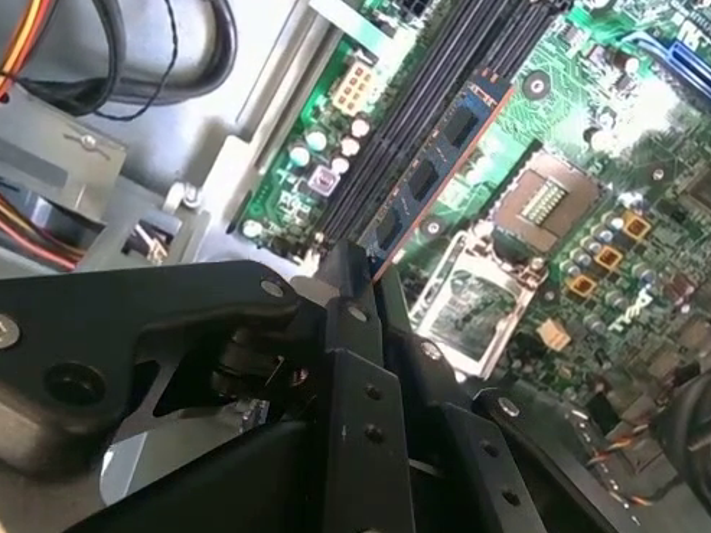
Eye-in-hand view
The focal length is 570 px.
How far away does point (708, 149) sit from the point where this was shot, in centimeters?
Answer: Approximately 26.6 centimeters
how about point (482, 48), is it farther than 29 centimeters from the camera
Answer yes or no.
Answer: No
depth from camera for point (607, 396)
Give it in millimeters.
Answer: Approximately 318 millimeters
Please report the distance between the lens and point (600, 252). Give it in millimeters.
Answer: Approximately 278 millimeters
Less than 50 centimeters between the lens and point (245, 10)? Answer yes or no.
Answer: Yes
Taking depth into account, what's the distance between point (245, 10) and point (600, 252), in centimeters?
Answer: Approximately 19.5 centimeters
